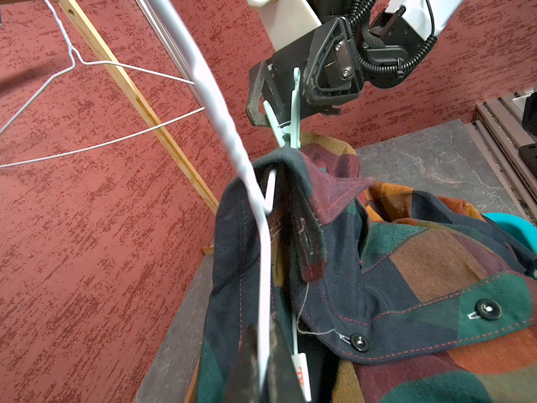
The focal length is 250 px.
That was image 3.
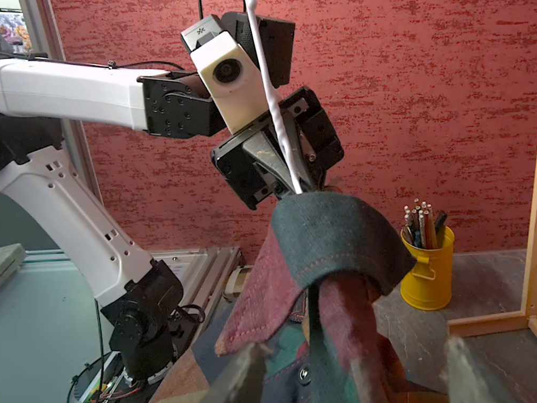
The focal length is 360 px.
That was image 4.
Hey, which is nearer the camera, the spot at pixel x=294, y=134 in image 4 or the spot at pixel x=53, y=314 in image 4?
The spot at pixel x=294, y=134 in image 4

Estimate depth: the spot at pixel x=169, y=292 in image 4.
About 55.9 cm

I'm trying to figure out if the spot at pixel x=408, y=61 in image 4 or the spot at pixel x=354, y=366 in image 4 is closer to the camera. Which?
The spot at pixel x=354, y=366 in image 4

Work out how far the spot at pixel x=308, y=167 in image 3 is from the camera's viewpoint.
About 12.3 cm

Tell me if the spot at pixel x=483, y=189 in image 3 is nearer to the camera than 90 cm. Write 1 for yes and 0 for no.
1

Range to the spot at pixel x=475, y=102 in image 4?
About 64.9 cm

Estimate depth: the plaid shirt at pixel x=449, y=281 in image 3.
About 18.2 cm

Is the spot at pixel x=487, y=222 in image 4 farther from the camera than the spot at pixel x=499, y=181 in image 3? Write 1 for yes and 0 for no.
1

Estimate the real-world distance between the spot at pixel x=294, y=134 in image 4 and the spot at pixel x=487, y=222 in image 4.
About 67.8 cm

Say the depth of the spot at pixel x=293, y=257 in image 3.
About 15.5 cm

